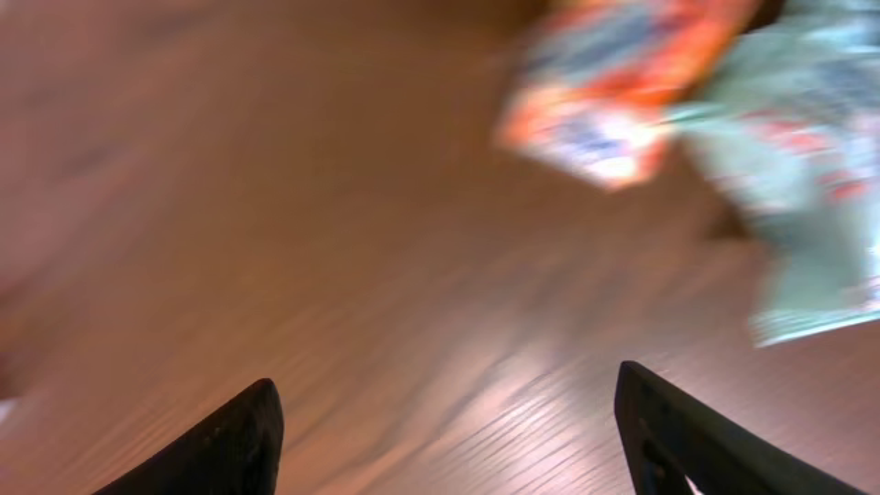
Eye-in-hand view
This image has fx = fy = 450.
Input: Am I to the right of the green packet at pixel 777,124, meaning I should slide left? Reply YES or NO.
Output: NO
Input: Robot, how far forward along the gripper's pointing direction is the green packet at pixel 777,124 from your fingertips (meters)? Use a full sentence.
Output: The forward offset of the green packet at pixel 777,124 from the gripper's fingertips along the approach axis is 0.076 m.
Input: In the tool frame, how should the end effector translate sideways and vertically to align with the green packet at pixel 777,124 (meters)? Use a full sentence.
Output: To center the green packet at pixel 777,124 on the tool axis, the gripper moves 0.110 m right and 0.047 m up.
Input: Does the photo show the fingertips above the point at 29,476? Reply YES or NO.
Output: YES.
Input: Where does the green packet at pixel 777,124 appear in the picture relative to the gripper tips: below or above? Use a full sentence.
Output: In the picture, the green packet at pixel 777,124 is above the gripper tips.
